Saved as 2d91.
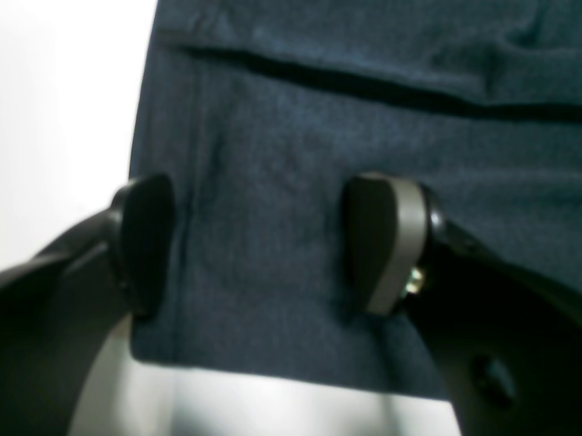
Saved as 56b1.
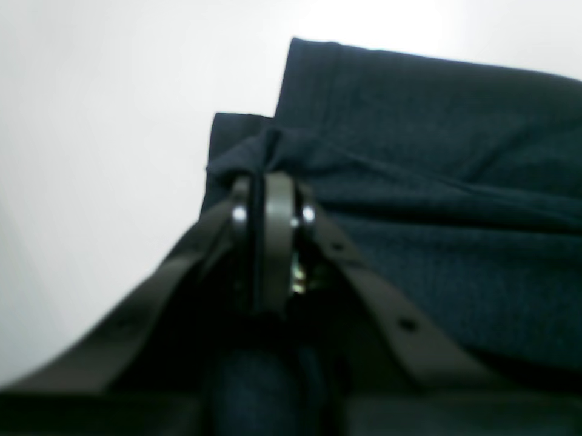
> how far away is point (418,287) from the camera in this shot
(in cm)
13.4
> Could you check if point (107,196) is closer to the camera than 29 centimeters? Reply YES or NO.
YES
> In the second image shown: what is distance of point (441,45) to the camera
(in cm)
14.5
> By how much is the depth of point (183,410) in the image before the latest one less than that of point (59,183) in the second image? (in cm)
5.6
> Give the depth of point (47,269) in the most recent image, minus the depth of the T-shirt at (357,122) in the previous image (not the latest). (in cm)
5.5
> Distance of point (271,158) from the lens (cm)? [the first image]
11.2
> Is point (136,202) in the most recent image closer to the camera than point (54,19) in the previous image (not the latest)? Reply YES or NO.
NO
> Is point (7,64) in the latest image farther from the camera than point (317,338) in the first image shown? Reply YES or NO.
YES
